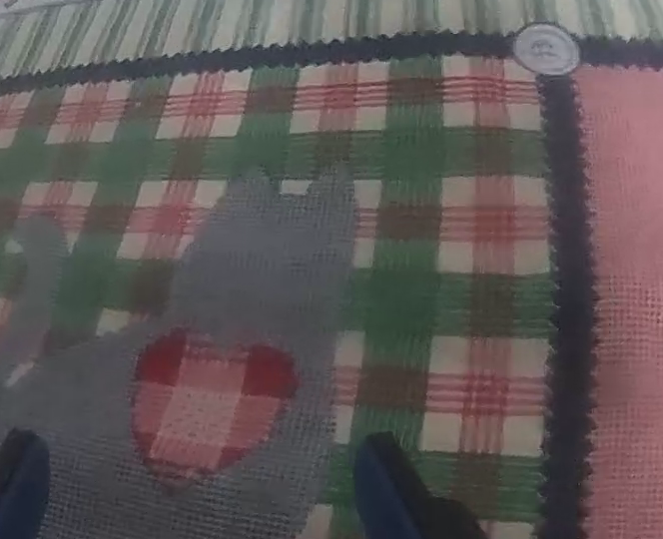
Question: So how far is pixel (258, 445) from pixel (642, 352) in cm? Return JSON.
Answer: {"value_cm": 10.6}

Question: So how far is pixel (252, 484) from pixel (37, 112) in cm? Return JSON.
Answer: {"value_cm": 17.6}

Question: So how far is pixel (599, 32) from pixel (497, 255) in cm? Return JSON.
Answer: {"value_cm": 10.0}

